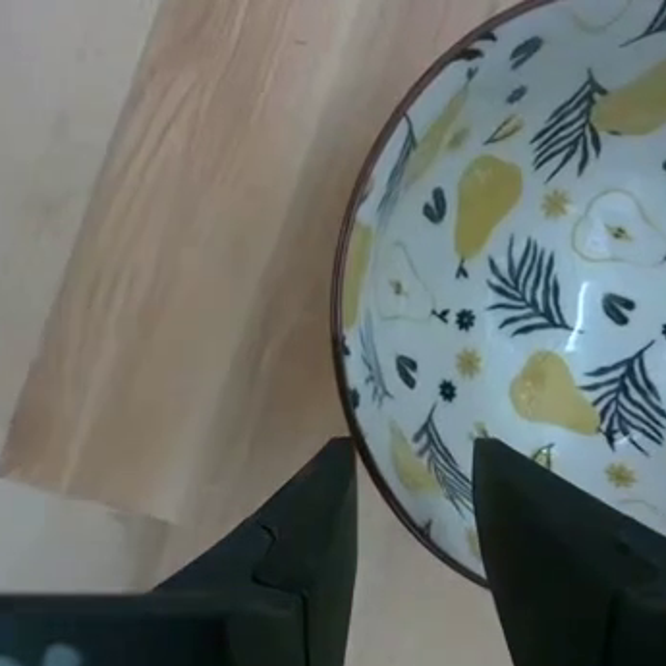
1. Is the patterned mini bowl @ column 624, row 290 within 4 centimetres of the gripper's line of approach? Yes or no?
no
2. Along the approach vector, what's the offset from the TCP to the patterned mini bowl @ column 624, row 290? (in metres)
0.054 metres
